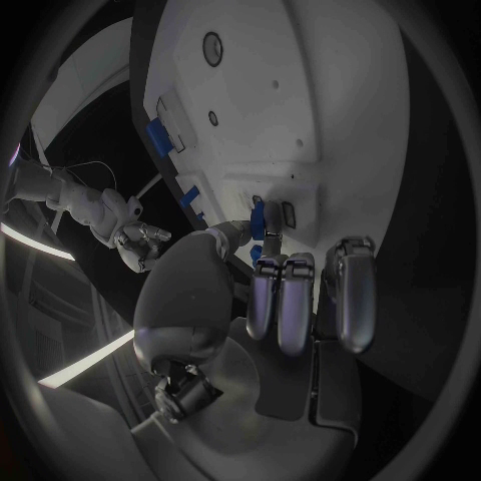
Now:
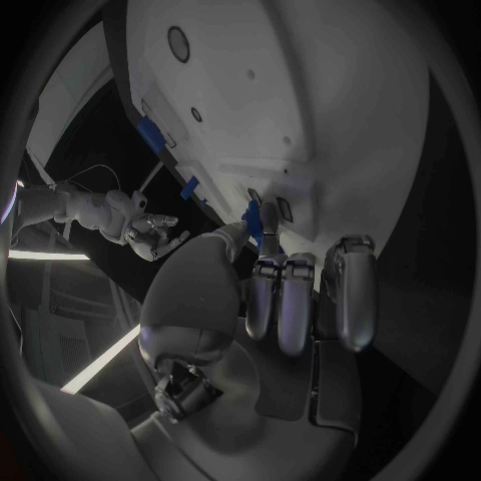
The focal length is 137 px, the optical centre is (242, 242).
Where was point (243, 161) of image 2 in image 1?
[250, 169]
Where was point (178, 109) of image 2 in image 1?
[193, 114]
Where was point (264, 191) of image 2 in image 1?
[269, 197]
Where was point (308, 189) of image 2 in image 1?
[313, 191]
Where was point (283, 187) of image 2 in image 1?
[289, 190]
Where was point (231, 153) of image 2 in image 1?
[242, 158]
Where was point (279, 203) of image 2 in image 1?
[283, 208]
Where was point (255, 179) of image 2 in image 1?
[261, 184]
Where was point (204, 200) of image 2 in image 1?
[201, 214]
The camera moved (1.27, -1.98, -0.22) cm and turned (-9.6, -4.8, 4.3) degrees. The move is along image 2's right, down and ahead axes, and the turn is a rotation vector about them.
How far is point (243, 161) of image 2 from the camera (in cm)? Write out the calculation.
Same point in image 1: (250, 169)
Lens distortion: too large to triangulate
Depth ~ 12.1 cm
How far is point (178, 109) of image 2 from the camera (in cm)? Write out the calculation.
Same point in image 1: (193, 114)
Lens distortion: too large to triangulate
Depth ~ 11.7 cm
